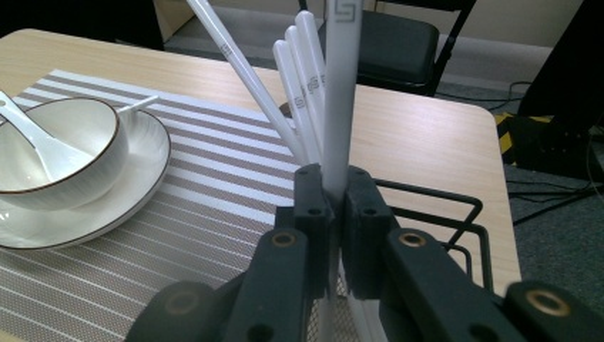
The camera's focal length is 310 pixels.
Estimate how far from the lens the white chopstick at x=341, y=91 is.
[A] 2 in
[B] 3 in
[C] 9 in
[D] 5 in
B
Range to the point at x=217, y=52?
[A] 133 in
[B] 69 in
B
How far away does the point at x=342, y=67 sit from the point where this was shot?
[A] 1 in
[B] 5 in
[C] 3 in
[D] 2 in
C
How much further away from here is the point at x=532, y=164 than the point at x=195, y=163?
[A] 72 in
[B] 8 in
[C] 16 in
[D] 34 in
D
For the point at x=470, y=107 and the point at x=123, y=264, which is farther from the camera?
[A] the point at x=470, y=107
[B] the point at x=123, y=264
A
